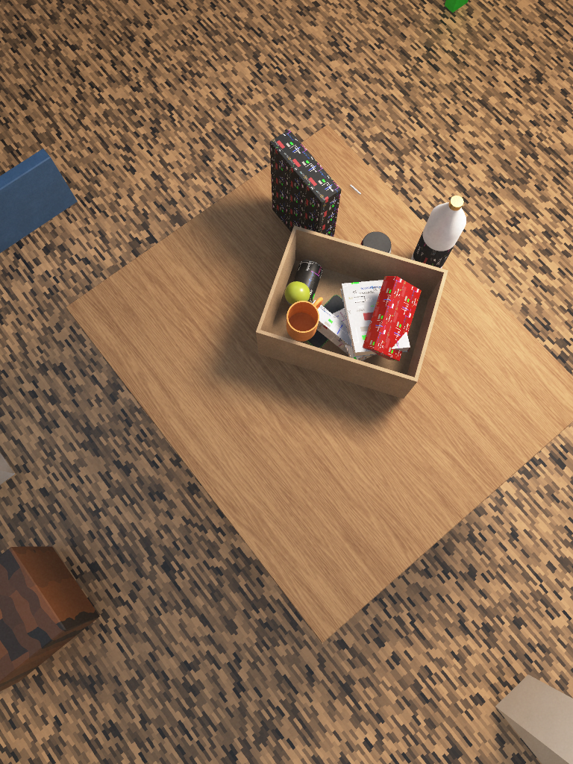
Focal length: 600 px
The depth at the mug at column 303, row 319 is 1.50 metres.
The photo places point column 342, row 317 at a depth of 1.55 metres.
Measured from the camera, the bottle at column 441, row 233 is 1.42 metres away.
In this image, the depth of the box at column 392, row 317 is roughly 1.45 metres.
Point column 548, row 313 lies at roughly 2.50 metres from the camera.
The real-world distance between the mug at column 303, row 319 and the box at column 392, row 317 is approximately 0.22 metres.
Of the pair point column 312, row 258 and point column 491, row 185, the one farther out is point column 491, row 185.
